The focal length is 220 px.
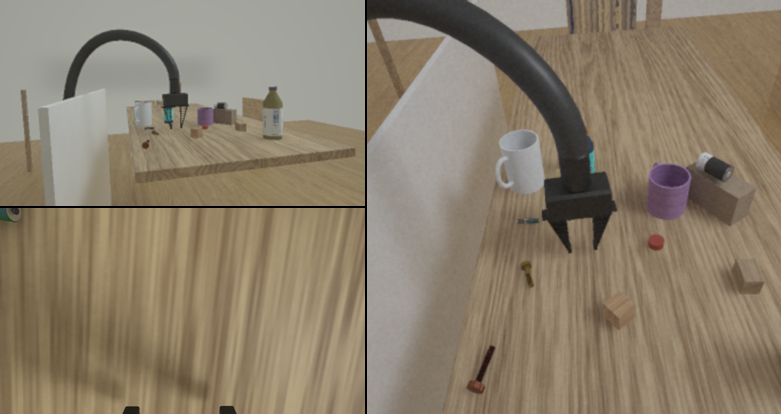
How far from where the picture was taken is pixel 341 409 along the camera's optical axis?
125 mm

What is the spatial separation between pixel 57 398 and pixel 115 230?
9.7 centimetres

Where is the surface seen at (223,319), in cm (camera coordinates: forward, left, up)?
(11.6, -2.2, -0.5)

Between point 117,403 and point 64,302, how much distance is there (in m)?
0.06

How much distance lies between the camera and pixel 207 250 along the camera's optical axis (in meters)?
0.11

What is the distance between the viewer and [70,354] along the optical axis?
117 millimetres

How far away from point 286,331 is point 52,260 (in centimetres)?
12.7

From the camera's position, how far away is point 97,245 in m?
0.11

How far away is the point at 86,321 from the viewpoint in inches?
4.52

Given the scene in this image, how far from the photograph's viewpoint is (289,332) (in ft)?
0.39

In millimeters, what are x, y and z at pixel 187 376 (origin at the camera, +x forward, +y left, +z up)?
(120, -3, -37)

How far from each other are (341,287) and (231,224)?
0.07 meters

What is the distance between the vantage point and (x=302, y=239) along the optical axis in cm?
11.1

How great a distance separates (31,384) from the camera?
119mm

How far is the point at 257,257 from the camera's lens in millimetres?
112

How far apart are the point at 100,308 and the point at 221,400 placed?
0.275 feet

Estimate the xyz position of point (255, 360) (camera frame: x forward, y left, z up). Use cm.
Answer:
(12.0, -4.0, -2.7)

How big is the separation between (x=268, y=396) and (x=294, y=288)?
0.204 feet
